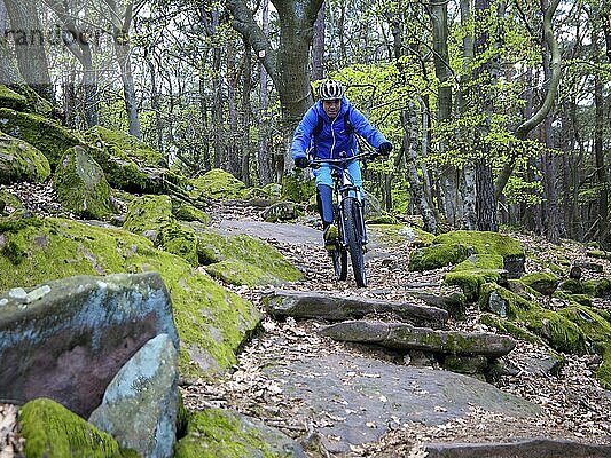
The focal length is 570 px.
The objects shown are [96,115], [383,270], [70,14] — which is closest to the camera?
[383,270]

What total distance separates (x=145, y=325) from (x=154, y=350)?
16cm

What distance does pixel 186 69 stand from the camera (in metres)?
28.8

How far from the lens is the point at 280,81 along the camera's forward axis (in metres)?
12.9

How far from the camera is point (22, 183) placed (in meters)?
7.55

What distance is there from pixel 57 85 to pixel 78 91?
78.3 inches

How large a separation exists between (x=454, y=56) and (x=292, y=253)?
29.5ft

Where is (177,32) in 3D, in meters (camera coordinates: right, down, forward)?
(-5.73, -8.77, 25.37)

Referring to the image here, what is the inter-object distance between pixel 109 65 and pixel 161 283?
26.9 metres

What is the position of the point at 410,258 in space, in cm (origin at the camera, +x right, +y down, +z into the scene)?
(157, 43, 845)

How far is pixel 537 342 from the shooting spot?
6.23 meters

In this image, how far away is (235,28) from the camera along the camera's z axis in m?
14.0

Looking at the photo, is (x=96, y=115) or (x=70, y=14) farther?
(x=96, y=115)

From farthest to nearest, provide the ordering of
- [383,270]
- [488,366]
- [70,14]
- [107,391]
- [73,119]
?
[70,14] > [73,119] > [383,270] > [488,366] > [107,391]

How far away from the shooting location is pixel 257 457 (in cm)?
270

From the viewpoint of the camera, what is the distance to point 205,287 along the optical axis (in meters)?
4.68

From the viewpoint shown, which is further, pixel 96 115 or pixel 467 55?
pixel 96 115

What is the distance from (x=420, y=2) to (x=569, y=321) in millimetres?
8028

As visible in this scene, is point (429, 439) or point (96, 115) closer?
point (429, 439)

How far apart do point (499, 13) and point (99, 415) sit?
45.7 feet

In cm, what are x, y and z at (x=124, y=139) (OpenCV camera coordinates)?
(-500, -248, 1570)

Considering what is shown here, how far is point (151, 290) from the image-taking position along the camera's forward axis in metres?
2.76

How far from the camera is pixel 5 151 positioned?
780 cm
